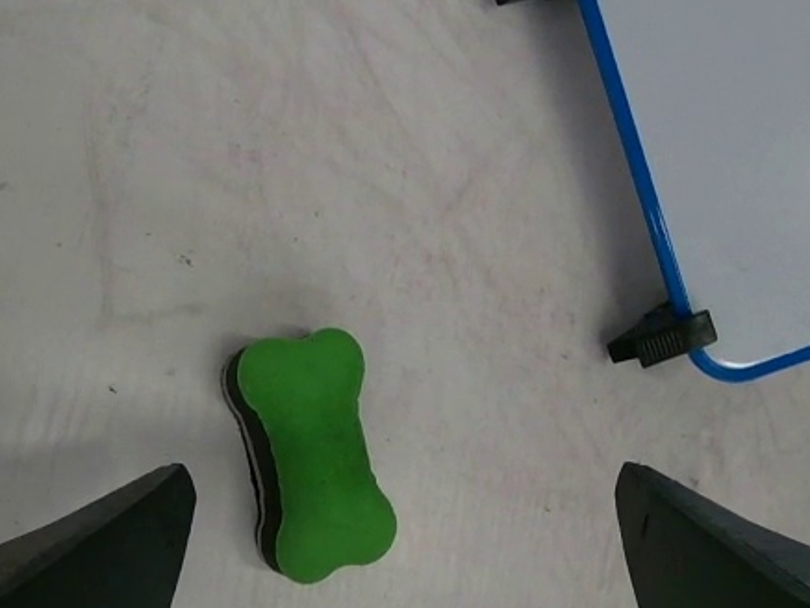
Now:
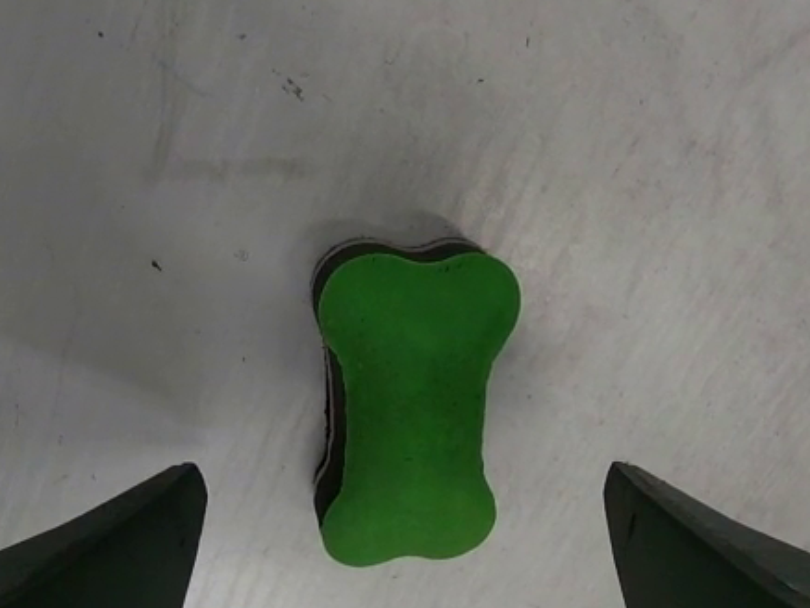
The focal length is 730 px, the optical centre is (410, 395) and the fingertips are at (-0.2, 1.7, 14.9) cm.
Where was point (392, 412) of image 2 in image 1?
[302, 446]
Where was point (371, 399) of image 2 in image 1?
[287, 439]
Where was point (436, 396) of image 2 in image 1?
[328, 428]
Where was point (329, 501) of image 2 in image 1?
[275, 531]
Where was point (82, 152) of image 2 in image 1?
[53, 319]
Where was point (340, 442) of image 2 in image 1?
[272, 483]
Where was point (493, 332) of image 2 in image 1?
[353, 377]
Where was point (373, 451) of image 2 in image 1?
[298, 479]
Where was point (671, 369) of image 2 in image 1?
[473, 402]
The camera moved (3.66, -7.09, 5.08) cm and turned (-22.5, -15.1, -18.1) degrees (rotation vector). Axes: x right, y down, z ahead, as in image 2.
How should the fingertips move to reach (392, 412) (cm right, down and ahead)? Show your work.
Same point in image 1: (302, 446)
Lens distortion: small
With the camera's turn undone = (302, 446) rotated by (22.5, 15.1, 18.1) degrees = (531, 147)
Parallax in y = 147 - 412 = -265 px
Pixels from centre = 147 - 395 = -248 px
Depth = (focal length * move down - pixels from centre * move ahead) / parallax = (730 * (-7.09) - (-248) * 5.08) / (-265) = (-5175.7 - (-1259.84)) / (-265) = -3915.86 / (-265) = 14.8 cm
Right of the camera = (x - centre x) * depth / focal length = (392 - 410) * 14.8 / 730 = -0.4 cm
Down from the camera = (y - centre y) * depth / focal length = (412 - 395) * 14.8 / 730 = 0.3 cm
From the fingertips = (right, down, depth) - fingertips = (-0.4, 0.3, 14.8) - (-0.2, 1.7, 14.9) = (-0.2, -1.4, -0.1) cm
Would closing now pinch that exact spot? maybe
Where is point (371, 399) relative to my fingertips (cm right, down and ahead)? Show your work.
Same point in image 1: (287, 439)
Lens distortion: small
With the camera's turn undone = (287, 439) rotated by (22.5, 15.1, 18.1) degrees = (518, 135)
Parallax in y = 135 - 399 = -264 px
Pixels from centre = 135 - 395 = -260 px
Depth = (focal length * move down - pixels from centre * move ahead) / parallax = (730 * (-7.09) - (-260) * 5.08) / (-264) = (-5175.7 - (-1320.8)) / (-264) = -3854.9 / (-264) = 14.6 cm
Right of the camera = (x - centre x) * depth / focal length = (371 - 410) * 14.6 / 730 = -0.8 cm
Down from the camera = (y - centre y) * depth / focal length = (399 - 395) * 14.6 / 730 = 0.1 cm
From the fingertips = (right, down, depth) - fingertips = (-0.8, 0.1, 14.6) - (-0.2, 1.7, 14.9) = (-0.6, -1.6, -0.3) cm
Would closing now pinch that exact spot? maybe
